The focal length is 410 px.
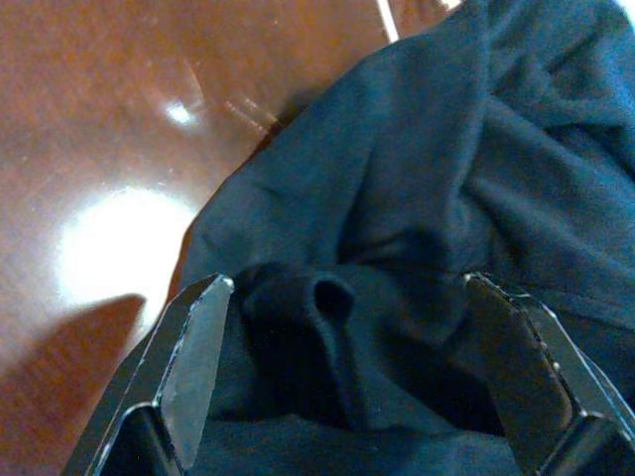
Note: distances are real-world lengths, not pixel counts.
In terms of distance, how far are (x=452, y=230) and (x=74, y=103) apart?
0.427ft

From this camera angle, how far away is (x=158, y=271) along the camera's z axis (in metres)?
0.130

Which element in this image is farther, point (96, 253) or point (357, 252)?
point (357, 252)

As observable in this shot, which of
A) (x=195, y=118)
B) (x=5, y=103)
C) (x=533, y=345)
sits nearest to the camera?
(x=533, y=345)

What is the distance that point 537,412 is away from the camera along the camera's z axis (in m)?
0.076

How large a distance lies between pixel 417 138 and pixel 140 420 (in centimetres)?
13.4

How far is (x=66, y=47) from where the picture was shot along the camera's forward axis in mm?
120

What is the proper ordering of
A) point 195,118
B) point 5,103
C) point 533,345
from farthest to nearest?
point 195,118 → point 5,103 → point 533,345

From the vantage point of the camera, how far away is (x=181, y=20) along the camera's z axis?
5.74 inches

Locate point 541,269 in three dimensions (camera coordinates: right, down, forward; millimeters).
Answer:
(77, 11, 140)

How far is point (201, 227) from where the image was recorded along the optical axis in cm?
13.6

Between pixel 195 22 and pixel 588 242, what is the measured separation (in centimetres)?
16.5

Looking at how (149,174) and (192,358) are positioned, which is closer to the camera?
(192,358)

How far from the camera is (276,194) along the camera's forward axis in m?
0.152

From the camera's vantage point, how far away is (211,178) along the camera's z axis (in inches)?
5.77

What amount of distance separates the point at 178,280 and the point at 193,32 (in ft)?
0.302

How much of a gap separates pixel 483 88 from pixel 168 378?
147 mm

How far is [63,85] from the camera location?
0.119 meters

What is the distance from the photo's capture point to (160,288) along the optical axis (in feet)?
0.423

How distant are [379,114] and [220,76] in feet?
0.210

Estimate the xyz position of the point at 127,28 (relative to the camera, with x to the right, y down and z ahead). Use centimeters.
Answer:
(-6.4, -6.9, 13.3)

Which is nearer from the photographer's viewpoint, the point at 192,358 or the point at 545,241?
the point at 192,358

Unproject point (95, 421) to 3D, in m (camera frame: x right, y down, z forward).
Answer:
(-0.035, 0.029, 0.062)
